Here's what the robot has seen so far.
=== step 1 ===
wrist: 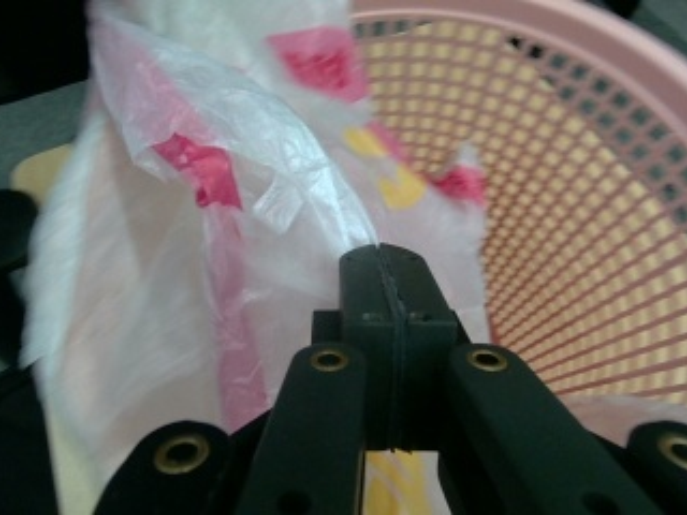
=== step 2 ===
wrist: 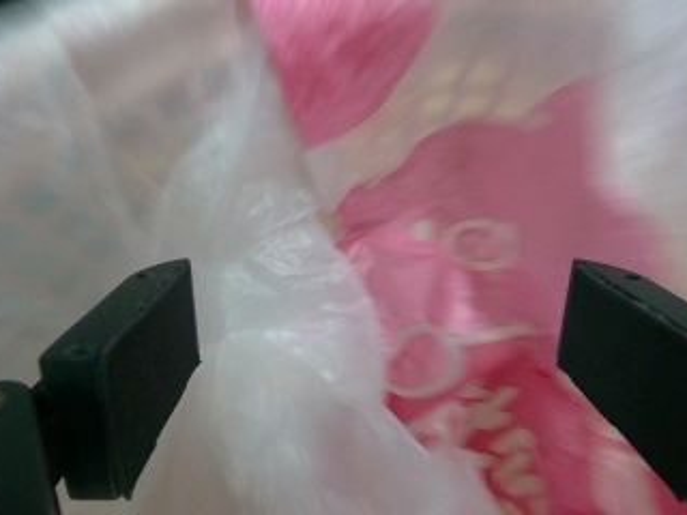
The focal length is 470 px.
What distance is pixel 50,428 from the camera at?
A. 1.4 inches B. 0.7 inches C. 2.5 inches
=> C.
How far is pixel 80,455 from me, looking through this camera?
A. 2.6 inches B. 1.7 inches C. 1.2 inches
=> A.
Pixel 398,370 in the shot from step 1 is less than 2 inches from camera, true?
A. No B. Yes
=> A.
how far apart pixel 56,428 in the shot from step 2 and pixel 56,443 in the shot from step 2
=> 0.1 inches
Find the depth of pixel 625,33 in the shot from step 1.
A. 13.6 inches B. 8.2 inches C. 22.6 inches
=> B.
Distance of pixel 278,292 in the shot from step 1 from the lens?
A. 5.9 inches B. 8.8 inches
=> A.
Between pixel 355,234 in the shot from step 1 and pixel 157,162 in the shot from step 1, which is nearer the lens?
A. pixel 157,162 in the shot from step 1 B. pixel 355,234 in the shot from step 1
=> B.
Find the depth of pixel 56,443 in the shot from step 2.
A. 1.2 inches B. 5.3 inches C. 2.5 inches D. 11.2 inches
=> C.
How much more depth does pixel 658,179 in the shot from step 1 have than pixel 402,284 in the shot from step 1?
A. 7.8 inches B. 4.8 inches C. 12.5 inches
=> B.
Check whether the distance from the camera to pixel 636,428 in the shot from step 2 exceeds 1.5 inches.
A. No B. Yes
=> B.
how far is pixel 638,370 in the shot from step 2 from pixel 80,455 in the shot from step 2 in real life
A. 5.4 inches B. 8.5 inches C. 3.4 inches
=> C.
